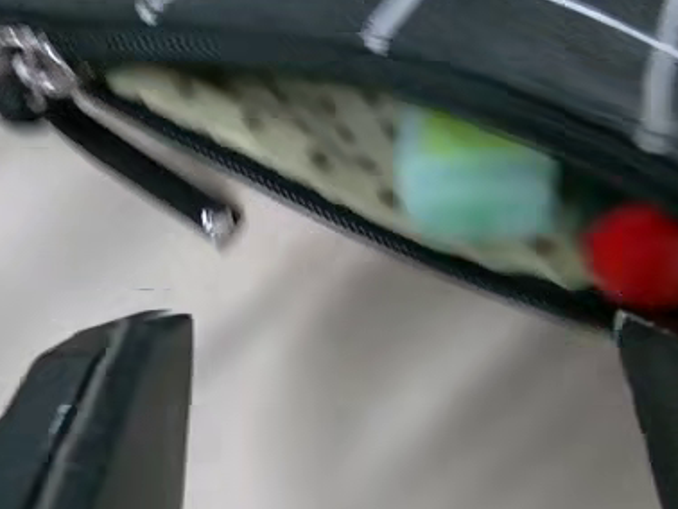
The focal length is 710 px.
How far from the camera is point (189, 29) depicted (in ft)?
0.365

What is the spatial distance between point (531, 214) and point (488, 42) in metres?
0.026

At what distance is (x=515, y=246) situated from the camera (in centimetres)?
10.9

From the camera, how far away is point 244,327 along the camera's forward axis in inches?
6.90

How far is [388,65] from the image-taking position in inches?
4.01

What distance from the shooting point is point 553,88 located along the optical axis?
0.321 feet

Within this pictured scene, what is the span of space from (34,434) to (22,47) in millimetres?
87

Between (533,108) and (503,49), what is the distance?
1.4cm

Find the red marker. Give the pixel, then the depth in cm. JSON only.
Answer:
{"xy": [655, 257], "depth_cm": 9.2}

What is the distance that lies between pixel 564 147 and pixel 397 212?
0.096 ft

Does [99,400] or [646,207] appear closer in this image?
[99,400]

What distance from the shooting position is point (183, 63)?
0.117 m

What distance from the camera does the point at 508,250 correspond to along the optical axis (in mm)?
109

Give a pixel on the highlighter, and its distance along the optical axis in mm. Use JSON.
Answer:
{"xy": [474, 181], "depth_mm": 106}

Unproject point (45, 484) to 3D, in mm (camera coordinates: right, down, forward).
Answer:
(-24, 19, 56)

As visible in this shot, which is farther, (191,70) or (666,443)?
(191,70)

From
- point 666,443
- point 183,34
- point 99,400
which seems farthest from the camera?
point 183,34

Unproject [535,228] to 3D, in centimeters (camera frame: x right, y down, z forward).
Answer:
(2.9, -0.4, 10.6)

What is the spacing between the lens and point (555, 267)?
109mm
